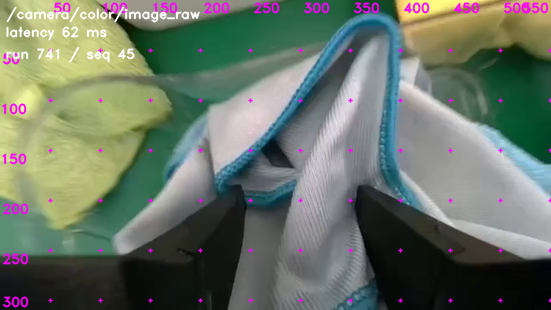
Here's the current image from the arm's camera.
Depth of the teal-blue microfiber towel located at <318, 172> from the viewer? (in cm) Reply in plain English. Roughly 9.3 centimetres from the viewpoint.
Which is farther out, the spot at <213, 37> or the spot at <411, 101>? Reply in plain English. It would be the spot at <213, 37>.
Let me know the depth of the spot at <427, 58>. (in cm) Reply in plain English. Somewhere near 17.8 centimetres.
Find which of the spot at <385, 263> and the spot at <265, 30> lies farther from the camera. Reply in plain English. The spot at <265, 30> is farther.
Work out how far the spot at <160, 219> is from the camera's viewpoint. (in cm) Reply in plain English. That's 9.4 centimetres.
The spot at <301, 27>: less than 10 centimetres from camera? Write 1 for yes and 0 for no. 0
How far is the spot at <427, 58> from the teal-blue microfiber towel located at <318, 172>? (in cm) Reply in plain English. It's about 13.7 centimetres.
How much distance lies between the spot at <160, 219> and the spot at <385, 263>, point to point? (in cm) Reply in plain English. Approximately 7.4 centimetres.
